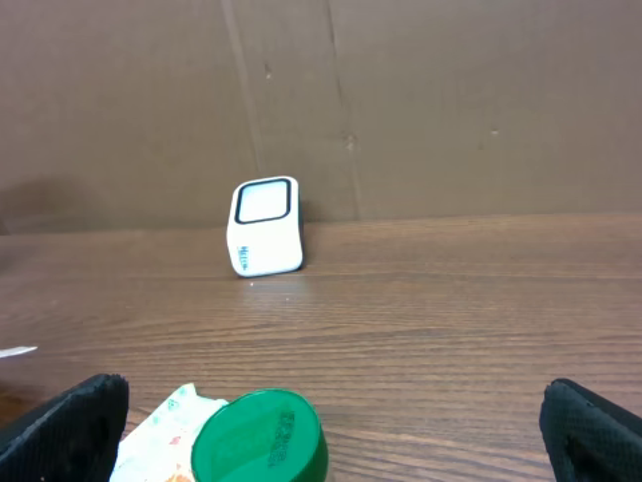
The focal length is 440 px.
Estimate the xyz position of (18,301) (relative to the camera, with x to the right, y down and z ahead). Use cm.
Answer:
(-41.4, 8.3, 60.3)

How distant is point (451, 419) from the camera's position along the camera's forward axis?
1.001 ft

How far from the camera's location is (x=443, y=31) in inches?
20.07

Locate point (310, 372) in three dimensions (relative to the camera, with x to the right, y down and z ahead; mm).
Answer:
(-8, 113, 374)

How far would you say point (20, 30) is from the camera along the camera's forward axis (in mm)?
697

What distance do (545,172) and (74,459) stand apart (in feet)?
1.92

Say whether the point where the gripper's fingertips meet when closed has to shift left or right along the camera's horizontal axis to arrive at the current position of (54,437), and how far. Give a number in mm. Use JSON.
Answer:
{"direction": "left", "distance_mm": 48}

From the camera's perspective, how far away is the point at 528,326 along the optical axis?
377 millimetres

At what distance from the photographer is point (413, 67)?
0.54 metres

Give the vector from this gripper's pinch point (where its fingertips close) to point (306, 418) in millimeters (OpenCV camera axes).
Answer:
(-10, 56, 128)

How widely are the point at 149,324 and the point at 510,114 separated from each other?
1.626 ft

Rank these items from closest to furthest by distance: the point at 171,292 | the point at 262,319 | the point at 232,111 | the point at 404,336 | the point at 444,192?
the point at 404,336, the point at 262,319, the point at 171,292, the point at 444,192, the point at 232,111

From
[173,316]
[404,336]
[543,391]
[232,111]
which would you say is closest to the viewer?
[543,391]

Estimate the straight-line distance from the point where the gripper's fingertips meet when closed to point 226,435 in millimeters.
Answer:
150

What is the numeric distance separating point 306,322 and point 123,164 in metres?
0.50

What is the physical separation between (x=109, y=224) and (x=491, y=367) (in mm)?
733

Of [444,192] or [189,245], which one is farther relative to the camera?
[189,245]

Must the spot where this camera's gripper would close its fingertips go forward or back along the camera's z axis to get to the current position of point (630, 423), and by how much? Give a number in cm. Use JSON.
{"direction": "back", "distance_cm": 2.6}

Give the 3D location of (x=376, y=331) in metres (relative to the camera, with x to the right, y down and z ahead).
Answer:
(0.053, 0.085, 0.409)

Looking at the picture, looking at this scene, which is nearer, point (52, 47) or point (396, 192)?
point (396, 192)

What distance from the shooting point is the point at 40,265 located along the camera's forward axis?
0.71 meters

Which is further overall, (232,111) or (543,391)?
(232,111)

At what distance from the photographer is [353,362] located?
37.6 cm

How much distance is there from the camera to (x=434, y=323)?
404mm

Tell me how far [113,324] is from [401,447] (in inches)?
14.34

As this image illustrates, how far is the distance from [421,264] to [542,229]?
0.548 ft

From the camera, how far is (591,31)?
464mm
